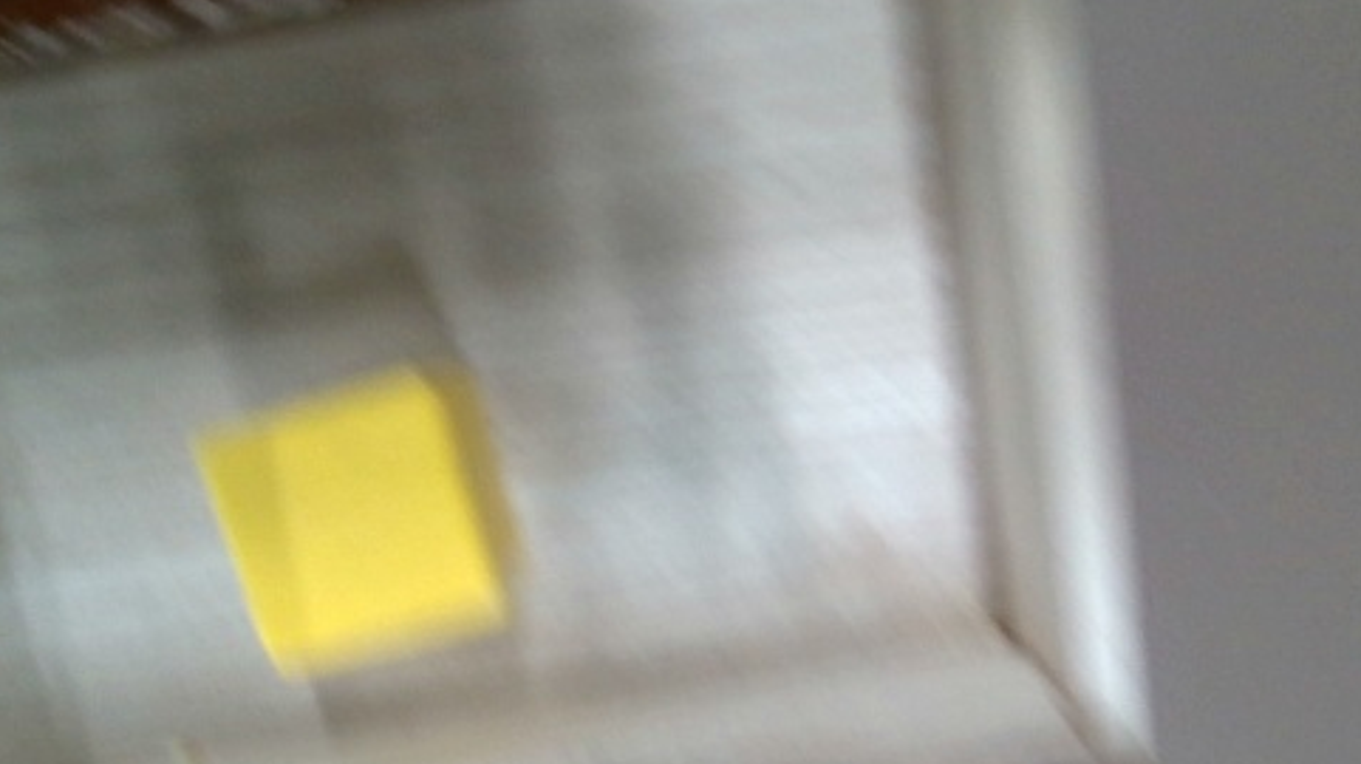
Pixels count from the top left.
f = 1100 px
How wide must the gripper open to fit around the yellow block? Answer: Approx. 6.1 cm
